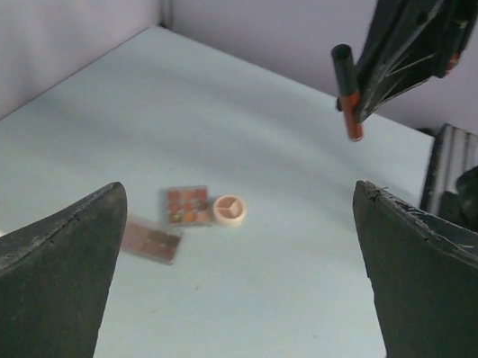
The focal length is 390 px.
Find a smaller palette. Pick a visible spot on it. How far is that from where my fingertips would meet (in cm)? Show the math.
Where the fingertips would meet: pixel (239, 189), depth: about 14.9 cm
Smaller palette: pixel (186, 198), depth: about 60.3 cm
Forward = object depth - fingertip depth = 60.3 - 14.9 = 45.4 cm
Right of the fingertips: about -8.6 cm
Down from the fingertips: about 6.8 cm
Straight-line distance = sqrt(forward^2 + right^2 + down^2) = sqrt(45.4^2 + (-8.6)^2 + 6.8^2) = 46.7 cm
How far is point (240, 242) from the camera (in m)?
0.566
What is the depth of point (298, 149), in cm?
72.0
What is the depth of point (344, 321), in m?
0.504
